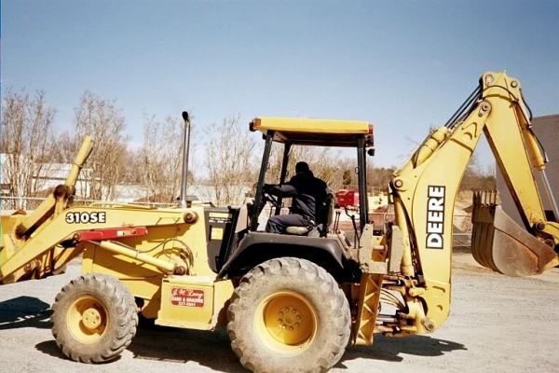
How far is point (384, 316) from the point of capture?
19.6 ft

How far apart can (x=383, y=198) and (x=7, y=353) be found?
18.9ft

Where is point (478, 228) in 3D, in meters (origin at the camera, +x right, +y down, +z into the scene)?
(2.42, 0.52, 6.20)

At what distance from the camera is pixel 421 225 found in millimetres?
5660

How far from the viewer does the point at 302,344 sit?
529 centimetres

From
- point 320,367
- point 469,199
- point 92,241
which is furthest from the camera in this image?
point 469,199

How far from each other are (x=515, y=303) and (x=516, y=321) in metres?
1.71

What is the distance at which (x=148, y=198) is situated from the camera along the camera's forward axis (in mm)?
22984

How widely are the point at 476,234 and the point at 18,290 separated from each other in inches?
333

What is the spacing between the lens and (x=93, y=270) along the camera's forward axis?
6.37m

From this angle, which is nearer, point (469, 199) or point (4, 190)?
point (4, 190)

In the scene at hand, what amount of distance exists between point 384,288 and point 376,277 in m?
0.48

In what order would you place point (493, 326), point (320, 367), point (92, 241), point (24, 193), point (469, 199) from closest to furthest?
1. point (320, 367)
2. point (92, 241)
3. point (493, 326)
4. point (24, 193)
5. point (469, 199)

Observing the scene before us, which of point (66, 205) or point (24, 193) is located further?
point (24, 193)

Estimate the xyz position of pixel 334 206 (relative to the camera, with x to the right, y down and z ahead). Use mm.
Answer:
(646, 233, 5938)

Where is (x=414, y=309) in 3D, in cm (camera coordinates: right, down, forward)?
(146, 132, 551)

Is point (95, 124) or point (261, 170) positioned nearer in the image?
point (261, 170)

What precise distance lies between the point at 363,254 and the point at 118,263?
3036mm

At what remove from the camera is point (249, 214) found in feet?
19.8

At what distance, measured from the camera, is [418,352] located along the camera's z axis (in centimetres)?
634

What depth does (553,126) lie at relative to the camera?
18.0 metres

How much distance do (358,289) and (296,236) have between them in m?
0.99

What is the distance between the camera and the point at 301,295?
5.21m
